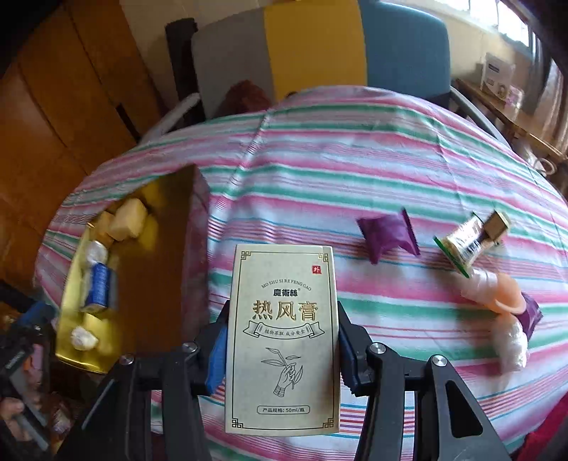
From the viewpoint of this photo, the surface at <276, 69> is 26.2 in away.
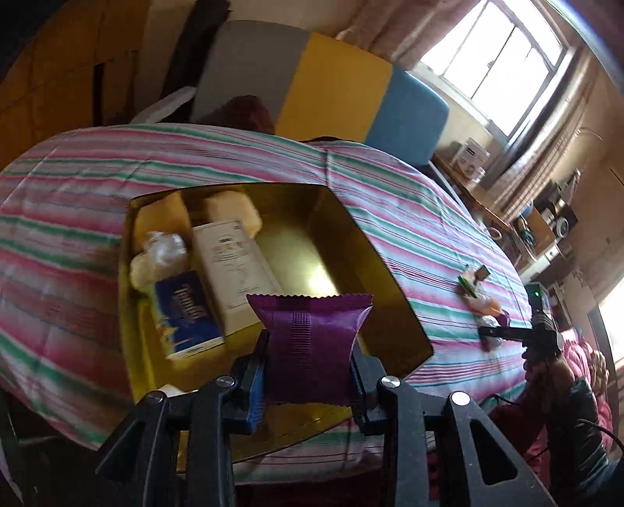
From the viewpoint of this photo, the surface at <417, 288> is 14.4 in away.
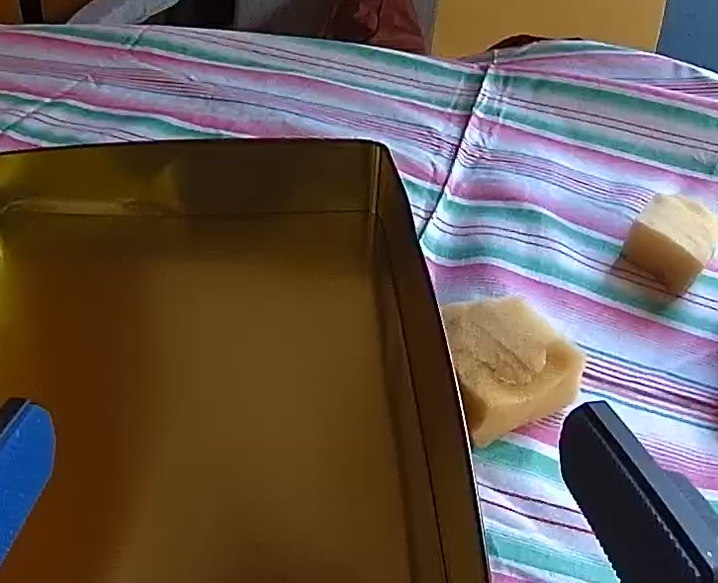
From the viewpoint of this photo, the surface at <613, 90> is 18.9 in away.
